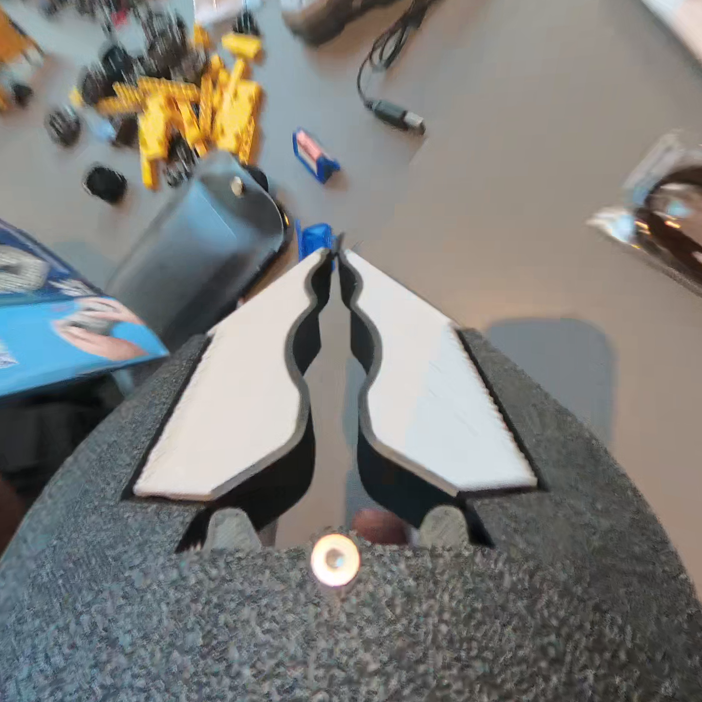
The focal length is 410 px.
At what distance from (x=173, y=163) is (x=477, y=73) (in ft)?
0.87

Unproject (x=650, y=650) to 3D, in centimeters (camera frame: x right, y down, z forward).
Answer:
(3.4, 3.3, 5.4)

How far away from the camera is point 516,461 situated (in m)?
0.07

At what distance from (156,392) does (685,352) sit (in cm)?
17.0

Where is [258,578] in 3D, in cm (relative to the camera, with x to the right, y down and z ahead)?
(-1.2, 2.7, 5.4)

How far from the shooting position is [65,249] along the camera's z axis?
1.264 feet

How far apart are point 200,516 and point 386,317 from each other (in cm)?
5.9

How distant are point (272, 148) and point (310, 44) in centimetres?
8.5

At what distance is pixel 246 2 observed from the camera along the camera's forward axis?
0.31m

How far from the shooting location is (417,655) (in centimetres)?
4.9

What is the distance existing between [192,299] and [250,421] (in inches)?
10.66

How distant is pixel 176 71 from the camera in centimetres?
32.4

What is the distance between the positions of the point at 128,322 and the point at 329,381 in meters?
0.09

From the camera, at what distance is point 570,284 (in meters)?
0.16

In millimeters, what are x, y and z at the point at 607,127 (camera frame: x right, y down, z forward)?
(101, -90, 156)

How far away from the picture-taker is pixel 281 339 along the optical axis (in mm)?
94

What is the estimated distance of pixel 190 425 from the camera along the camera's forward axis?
0.07m

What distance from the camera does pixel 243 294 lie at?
1.010 feet
